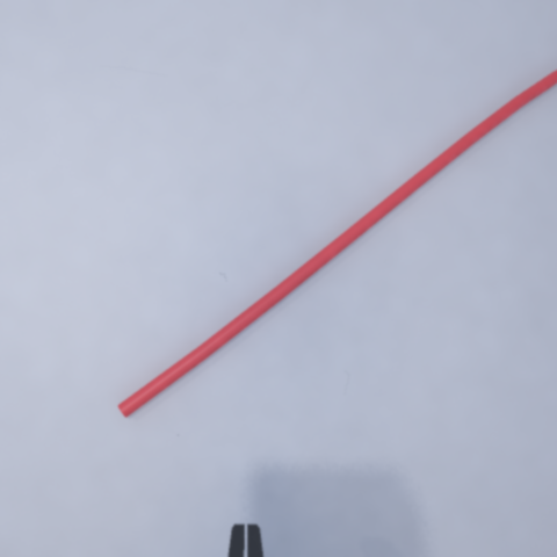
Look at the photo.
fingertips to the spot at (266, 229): 0.111 m.
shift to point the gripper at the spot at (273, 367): 0.011 m right, 0.004 m up.
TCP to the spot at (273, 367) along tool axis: 0.071 m.
